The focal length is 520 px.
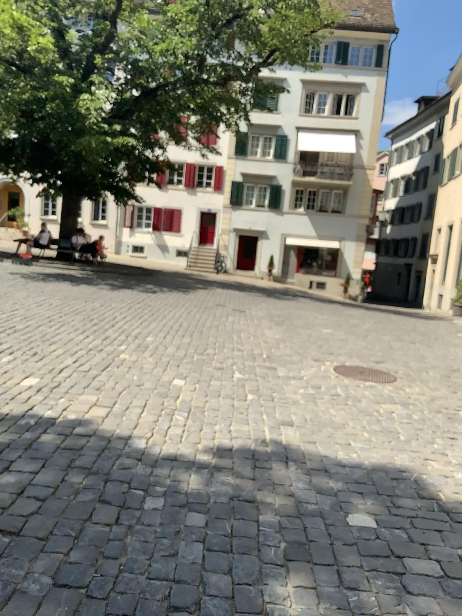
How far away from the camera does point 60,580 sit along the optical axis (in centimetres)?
221

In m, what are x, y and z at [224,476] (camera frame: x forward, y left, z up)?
(3.33, 0.05, -1.09)

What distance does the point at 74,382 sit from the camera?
4762 millimetres

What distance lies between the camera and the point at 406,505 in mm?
3199

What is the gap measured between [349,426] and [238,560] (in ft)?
7.30

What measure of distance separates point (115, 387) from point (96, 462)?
4.98 feet

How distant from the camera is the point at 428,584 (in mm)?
2455

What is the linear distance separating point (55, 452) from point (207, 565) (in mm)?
1430

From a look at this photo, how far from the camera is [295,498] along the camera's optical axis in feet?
10.3

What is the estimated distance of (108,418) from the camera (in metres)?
4.05

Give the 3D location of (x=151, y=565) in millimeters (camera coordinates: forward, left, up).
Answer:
(2375, 368, -1185)

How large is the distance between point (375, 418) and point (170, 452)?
2047 mm

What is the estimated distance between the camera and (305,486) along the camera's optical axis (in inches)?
131

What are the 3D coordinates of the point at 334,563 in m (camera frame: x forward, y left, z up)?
(2.56, -0.50, -1.26)

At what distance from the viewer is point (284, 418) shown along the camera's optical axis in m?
4.47

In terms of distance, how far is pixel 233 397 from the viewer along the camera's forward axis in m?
4.90
